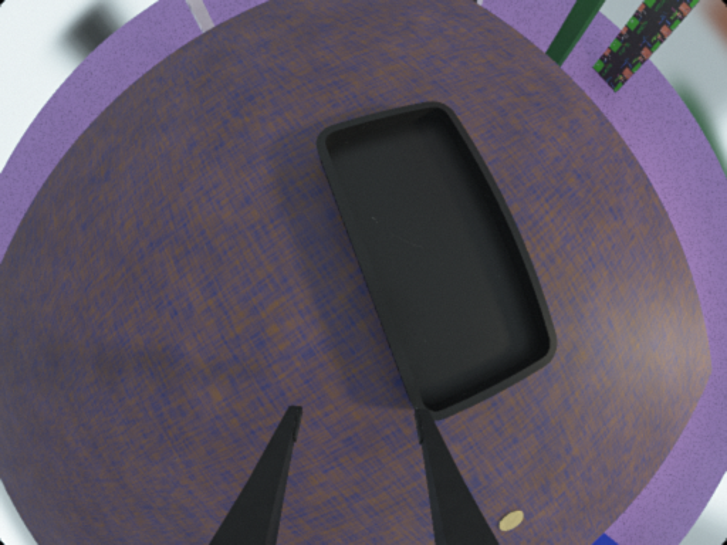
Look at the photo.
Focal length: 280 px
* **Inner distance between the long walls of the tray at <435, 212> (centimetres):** 10.4 centimeters
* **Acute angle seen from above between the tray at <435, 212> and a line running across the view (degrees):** 70°
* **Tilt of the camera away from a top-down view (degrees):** 9°
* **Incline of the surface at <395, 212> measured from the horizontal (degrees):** 0°
